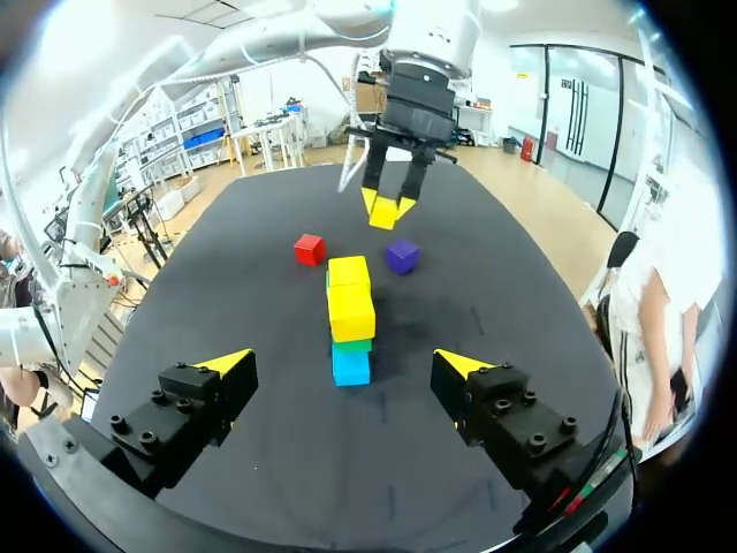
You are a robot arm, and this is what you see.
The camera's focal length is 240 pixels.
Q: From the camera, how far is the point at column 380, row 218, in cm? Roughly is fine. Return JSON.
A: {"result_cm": 31}
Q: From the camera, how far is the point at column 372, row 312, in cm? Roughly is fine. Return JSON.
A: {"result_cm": 16}
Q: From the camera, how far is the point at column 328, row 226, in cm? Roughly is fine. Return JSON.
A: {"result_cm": 40}
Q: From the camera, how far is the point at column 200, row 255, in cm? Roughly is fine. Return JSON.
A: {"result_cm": 37}
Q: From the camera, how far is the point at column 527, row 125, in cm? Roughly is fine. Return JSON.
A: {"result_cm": 320}
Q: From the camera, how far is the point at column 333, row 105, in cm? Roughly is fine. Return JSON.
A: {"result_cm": 336}
